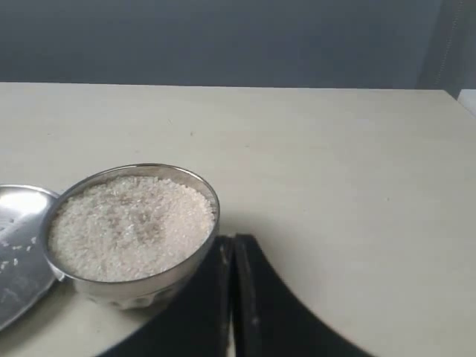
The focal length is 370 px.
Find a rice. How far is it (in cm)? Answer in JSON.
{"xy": [131, 227], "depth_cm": 30.2}
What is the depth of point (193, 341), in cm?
6.2
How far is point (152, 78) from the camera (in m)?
0.918
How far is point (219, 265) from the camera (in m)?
0.094
